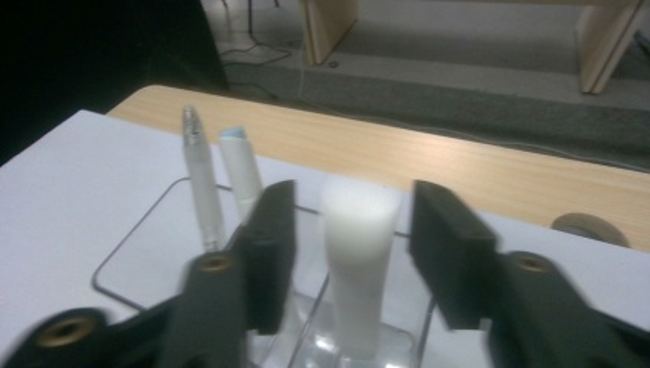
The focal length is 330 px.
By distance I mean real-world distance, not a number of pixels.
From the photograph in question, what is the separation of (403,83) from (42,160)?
1411mm

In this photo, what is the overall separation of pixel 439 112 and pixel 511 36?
0.740 metres

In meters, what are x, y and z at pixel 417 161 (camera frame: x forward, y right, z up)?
(0.319, 0.090, 0.023)

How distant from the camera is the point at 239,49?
192.0cm

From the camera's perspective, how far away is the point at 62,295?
246 millimetres

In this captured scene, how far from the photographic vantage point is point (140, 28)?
1.088 m

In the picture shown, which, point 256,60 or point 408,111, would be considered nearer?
point 408,111

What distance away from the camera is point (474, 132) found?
4.151 feet

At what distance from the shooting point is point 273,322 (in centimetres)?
7.5

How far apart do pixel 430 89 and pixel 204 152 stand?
148.3 centimetres

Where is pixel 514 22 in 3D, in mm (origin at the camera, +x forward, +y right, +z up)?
(1771, 1023, 876)

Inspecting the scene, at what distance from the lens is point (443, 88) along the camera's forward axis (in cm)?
146.2

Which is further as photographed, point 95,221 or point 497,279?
point 95,221

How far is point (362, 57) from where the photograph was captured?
5.588ft

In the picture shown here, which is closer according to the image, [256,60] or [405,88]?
[405,88]

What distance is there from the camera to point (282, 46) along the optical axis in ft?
6.149

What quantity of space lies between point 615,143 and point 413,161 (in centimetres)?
123.5

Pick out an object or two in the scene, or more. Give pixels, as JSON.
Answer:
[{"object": "thick white marker", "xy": [356, 253]}, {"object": "thin clear pen", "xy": [201, 180]}]
